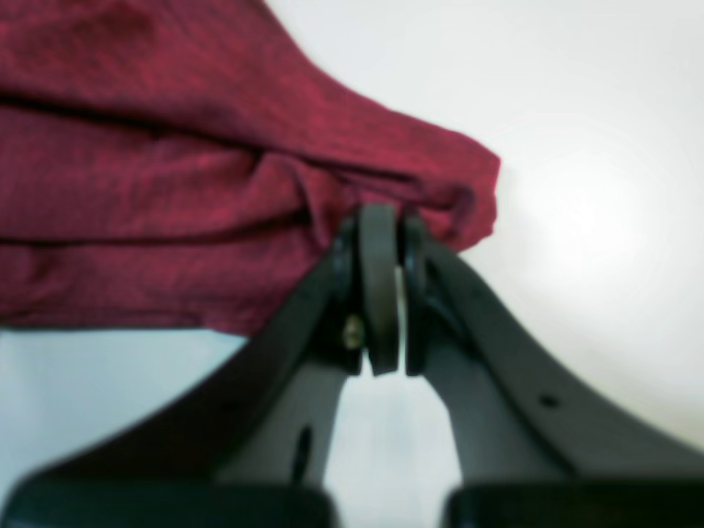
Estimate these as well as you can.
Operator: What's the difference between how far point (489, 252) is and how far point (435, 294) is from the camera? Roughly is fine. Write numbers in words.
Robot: forty-nine millimetres
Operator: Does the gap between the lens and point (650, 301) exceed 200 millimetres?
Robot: no
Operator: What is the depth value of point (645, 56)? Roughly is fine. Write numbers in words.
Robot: one hundred twenty-six millimetres
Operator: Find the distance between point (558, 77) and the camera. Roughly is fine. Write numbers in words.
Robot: one hundred twenty-nine millimetres
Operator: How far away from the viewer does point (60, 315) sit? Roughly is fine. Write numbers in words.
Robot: one hundred thirty-one millimetres
